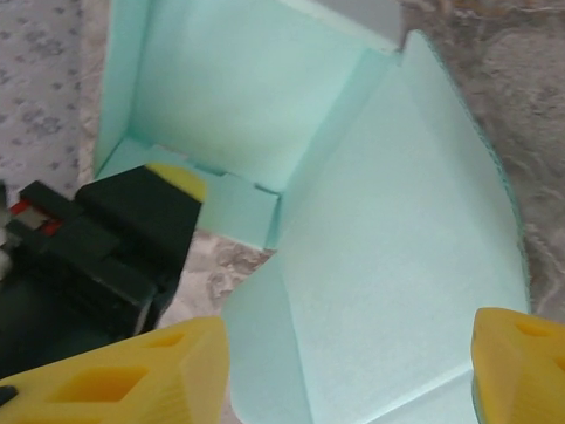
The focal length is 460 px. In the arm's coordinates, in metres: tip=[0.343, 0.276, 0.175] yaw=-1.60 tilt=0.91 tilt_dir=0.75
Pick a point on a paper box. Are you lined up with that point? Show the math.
Paper box: pixel (266, 73)
Spot straight below the gripper: (480, 299)
Gap right in the image ≈ -0.108 m
Gap up in the image ≈ 0.100 m
Image right, in the arm's axes = (cos(yaw), sin(yaw)) = (cos(-1.60), sin(-1.60)) = (-0.029, -1.000)
Image up, in the arm's axes = (-sin(yaw), cos(yaw)) = (1.000, -0.029)
Move = gap right × image right + gap up × image up = -0.108 × (-0.029, -1.000) + 0.100 × (1.000, -0.029) = (0.103, 0.105) m
New position = tip + move = (0.343, 0.276) + (0.103, 0.105) = (0.446, 0.381) m
Length of the move = √(0.103² + 0.105²) = 0.147 m
Lined up (within 0.02 m)? 0.147 ≥ 0.02, so no
